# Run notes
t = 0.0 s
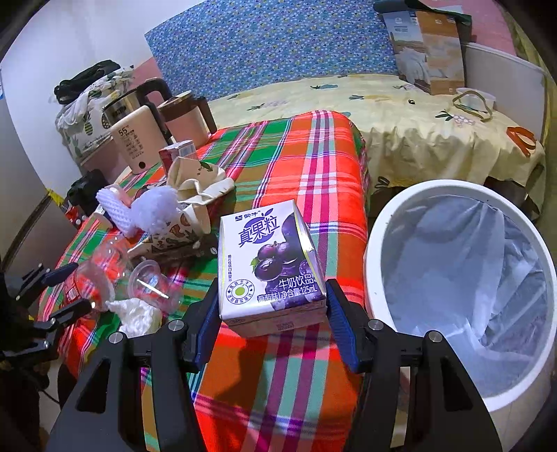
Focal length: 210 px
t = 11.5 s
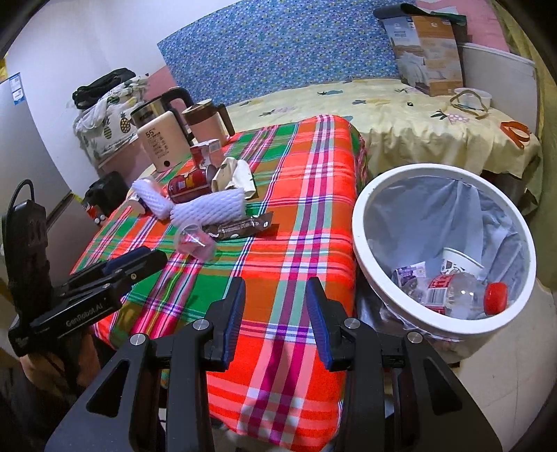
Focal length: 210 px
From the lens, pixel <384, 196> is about ten inches away.
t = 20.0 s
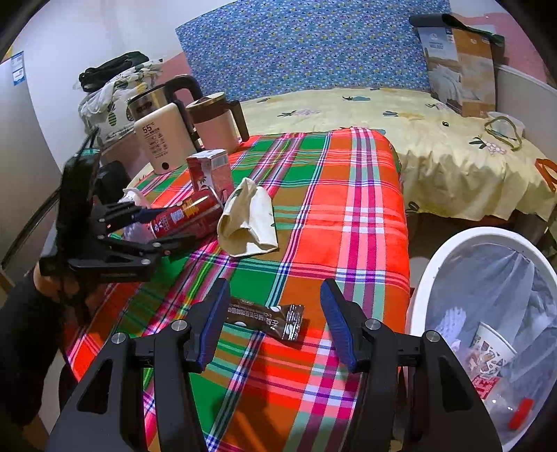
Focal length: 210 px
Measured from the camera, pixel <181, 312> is seven inches away.
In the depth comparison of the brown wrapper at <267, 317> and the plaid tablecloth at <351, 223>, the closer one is the brown wrapper.
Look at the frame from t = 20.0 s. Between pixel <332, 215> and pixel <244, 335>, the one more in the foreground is pixel <244, 335>.
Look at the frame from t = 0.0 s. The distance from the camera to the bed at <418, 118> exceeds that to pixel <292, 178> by nine inches.
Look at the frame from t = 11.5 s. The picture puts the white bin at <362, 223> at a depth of eight inches.
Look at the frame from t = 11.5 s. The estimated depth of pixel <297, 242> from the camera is nine inches.
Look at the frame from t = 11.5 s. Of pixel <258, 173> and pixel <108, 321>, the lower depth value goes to pixel <108, 321>.
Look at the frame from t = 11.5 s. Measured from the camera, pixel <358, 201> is nine inches away.
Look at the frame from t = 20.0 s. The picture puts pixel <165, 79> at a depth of forty-two inches.
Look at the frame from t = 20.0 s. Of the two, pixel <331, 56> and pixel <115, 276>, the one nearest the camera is pixel <115, 276>.
